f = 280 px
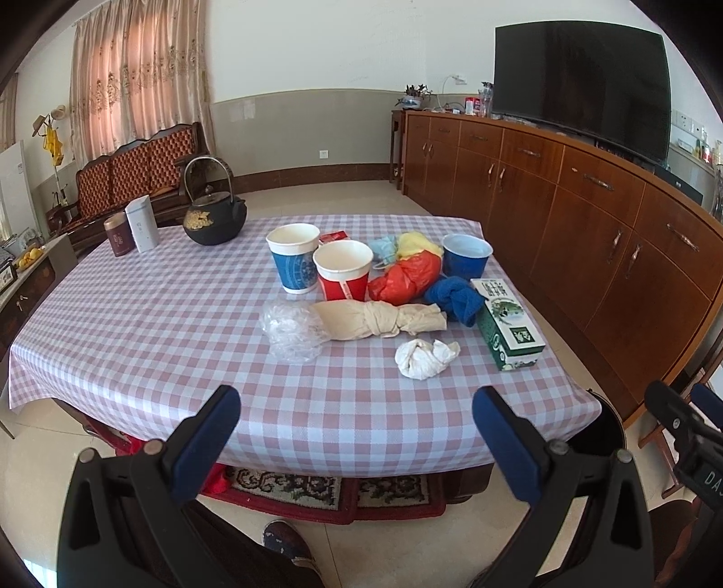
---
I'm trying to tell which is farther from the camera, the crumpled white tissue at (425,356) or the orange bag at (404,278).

The orange bag.

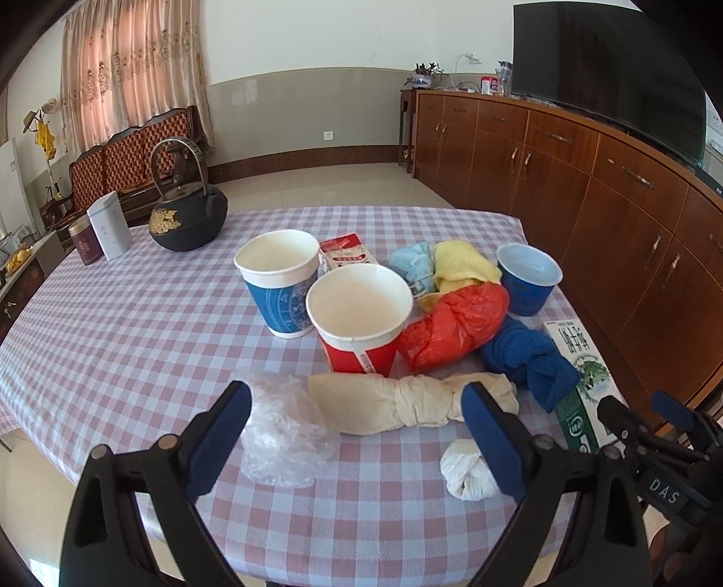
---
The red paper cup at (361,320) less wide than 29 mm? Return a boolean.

False

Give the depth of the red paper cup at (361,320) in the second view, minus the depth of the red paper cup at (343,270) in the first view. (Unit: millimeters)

-126 mm.

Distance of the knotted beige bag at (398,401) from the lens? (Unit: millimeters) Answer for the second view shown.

Approximately 171 mm.

